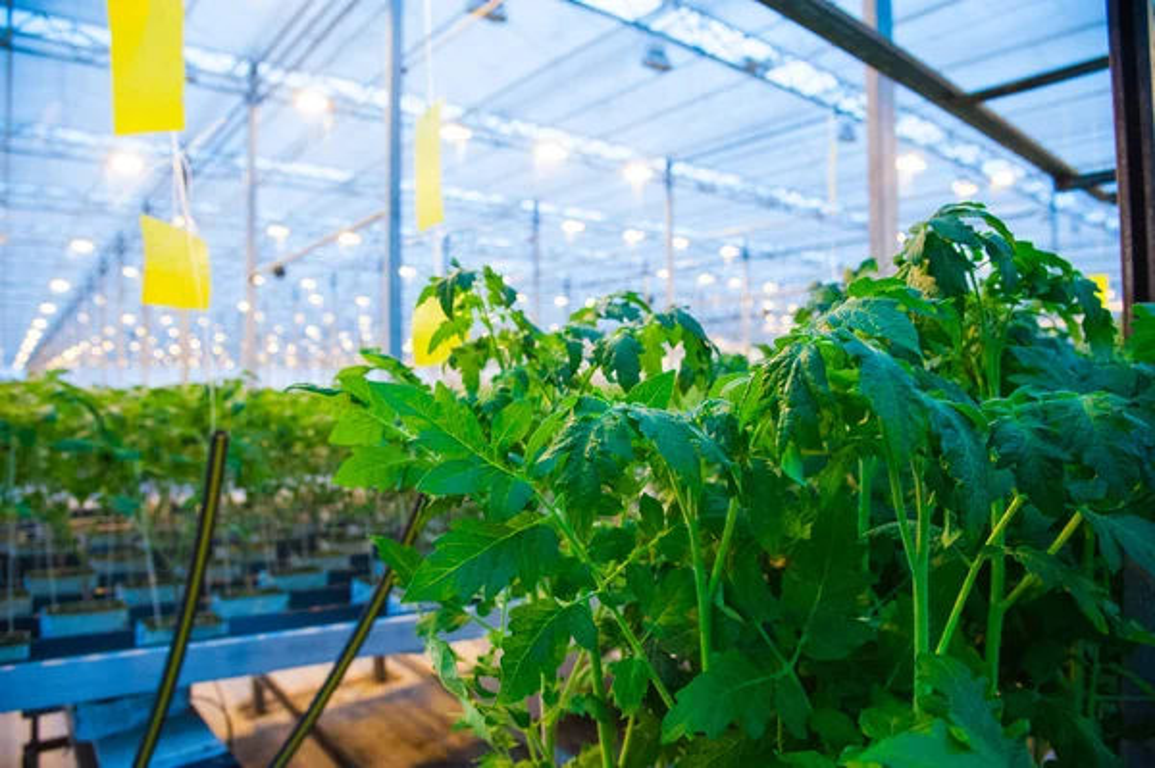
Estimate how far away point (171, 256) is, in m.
1.518
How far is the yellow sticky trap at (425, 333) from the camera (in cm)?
153.3
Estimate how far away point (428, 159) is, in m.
1.802
